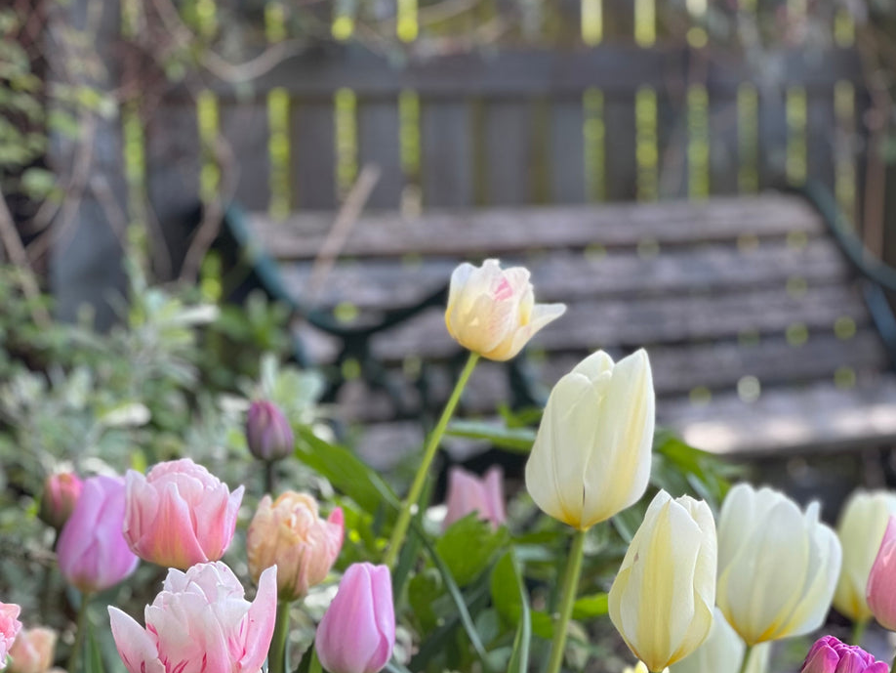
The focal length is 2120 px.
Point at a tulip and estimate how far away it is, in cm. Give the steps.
Pixel: (594, 441)
Opposite edges: (564, 524), (636, 350)
Apparent size = √((636 - 564)² + (524 - 350)²) = 188 px
Actual size ≈ 7.5 cm
Distance from the camera = focal length × actual size / apparent size = 2120 × 7.5 / 188 = 84.6 cm
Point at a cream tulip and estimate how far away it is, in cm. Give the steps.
Pixel: (667, 582)
Opposite edges: (650, 670), (684, 496)
Apparent size = √((684 - 650)² + (670 - 496)²) = 177 px
Actual size ≈ 6.5 cm
Distance from the camera = focal length × actual size / apparent size = 2120 × 6.5 / 177 = 77.9 cm
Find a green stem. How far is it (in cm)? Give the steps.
Pixel: (426, 464)
Opposite edges: (386, 562), (473, 351)
Apparent size = √((473 - 386)² + (562 - 351)²) = 228 px
Actual size ≈ 10.0 cm
Distance from the camera = focal length × actual size / apparent size = 2120 × 10.0 / 228 = 93.0 cm
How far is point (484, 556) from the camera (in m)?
1.085
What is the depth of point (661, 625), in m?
0.785
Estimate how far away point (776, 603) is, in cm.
88.4
